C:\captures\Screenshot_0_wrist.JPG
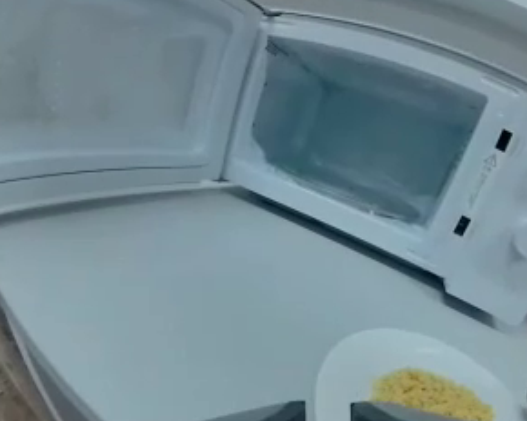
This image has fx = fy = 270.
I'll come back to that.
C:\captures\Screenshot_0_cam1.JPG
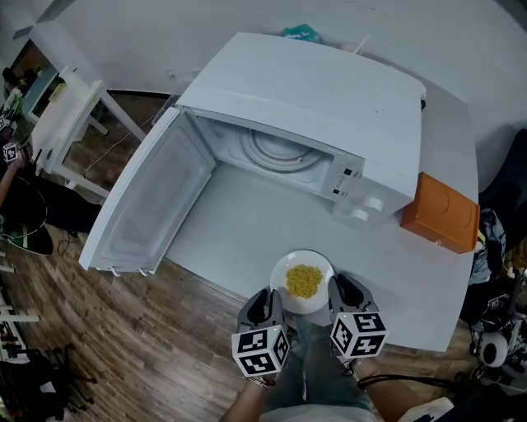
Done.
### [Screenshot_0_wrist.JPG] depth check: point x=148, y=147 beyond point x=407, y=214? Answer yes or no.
no

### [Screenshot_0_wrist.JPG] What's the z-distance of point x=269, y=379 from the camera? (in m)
approximately 0.13 m

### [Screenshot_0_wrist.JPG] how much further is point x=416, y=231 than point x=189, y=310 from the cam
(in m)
approximately 0.14 m

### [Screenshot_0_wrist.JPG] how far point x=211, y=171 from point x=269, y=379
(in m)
approximately 0.31 m

